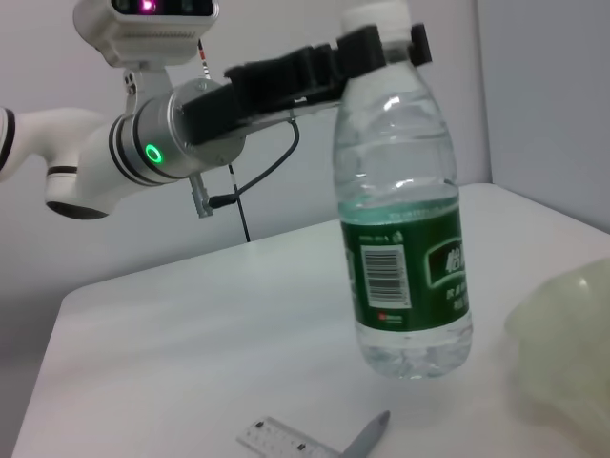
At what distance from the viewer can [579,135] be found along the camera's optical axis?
2.067 feet

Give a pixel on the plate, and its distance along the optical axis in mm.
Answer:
[573, 315], 427 mm

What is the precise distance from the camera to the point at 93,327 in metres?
0.631

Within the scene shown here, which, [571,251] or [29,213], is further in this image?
[29,213]

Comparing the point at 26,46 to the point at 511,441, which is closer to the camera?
the point at 511,441

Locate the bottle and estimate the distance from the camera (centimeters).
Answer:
(404, 248), 29.3 centimeters

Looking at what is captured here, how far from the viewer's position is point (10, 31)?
649mm

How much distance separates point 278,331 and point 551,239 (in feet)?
1.030

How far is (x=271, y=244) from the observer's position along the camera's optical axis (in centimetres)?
76.3

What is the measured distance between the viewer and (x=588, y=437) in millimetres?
364

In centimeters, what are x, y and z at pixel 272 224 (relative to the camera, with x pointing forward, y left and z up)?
(81.0, 5.5, 0.8)

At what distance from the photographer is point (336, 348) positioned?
0.506 metres

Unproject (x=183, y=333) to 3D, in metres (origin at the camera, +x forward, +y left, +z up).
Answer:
(0.582, 0.129, -0.104)

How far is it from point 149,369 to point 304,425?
7.14 inches

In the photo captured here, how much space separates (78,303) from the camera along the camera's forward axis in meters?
0.695

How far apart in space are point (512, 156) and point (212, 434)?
53.2cm

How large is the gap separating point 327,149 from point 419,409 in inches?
17.65

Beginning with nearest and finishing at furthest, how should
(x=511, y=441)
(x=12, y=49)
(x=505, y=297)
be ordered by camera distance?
1. (x=511, y=441)
2. (x=505, y=297)
3. (x=12, y=49)

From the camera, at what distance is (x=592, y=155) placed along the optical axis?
0.619 meters
